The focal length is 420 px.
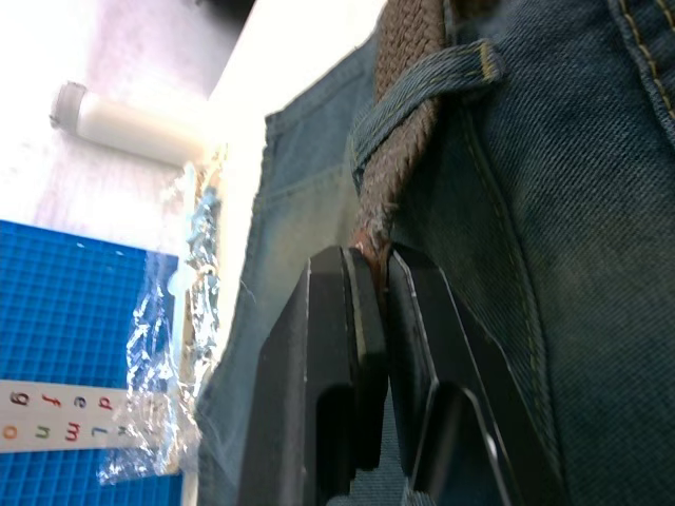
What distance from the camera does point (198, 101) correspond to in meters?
0.731

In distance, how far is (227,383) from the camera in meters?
0.299

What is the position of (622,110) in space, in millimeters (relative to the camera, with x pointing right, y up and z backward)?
(61, 30, -88)

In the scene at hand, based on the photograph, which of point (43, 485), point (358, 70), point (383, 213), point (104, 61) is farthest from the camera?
point (104, 61)

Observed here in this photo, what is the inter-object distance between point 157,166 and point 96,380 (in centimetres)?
33.7

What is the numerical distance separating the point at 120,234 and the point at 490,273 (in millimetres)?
557

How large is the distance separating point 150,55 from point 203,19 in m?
0.160

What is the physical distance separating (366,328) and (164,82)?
77.6cm

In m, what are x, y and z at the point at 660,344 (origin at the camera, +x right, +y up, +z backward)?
(0.060, -0.017, -0.076)

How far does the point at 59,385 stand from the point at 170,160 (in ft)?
1.181

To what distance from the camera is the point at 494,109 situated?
0.103 meters

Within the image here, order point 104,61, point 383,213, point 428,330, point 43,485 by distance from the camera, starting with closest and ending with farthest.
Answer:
point 428,330, point 383,213, point 43,485, point 104,61

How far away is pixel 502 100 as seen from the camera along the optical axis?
0.101 m

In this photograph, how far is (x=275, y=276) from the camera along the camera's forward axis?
0.283 metres

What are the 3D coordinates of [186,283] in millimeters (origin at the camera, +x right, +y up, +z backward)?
(-136, -28, -377)

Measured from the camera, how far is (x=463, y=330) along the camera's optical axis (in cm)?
6.4

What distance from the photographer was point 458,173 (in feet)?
0.359

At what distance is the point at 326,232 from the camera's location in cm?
24.0

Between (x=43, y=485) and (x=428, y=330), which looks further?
(x=43, y=485)

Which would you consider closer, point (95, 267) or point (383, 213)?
point (383, 213)

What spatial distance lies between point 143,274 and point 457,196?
462 millimetres

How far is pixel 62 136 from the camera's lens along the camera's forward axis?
22.69 inches
